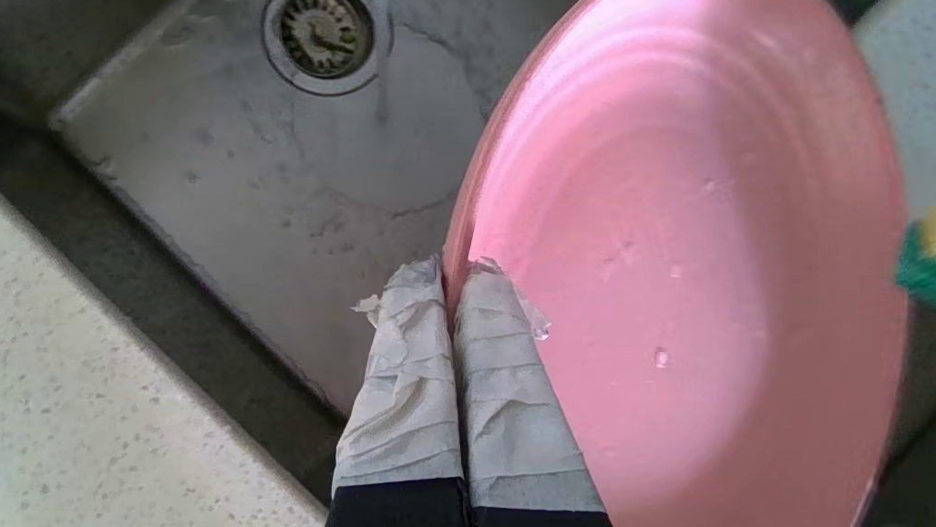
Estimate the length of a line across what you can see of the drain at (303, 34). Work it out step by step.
Real span ≈ 10.8 cm
Edge pixels: (262, 34), (373, 34)
Span in the image = 373 − 262 = 111 px
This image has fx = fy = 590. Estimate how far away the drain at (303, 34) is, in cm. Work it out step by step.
Distance = focal length × real span / span in the image = 590 × 10.8 / 111 = 57.4 cm
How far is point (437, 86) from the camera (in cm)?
58.4
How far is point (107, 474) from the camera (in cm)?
30.4
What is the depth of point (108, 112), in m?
0.547
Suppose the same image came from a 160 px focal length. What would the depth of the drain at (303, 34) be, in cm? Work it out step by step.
Distance = focal length × real span / span in the image = 160 × 10.8 / 111 = 15.6 cm
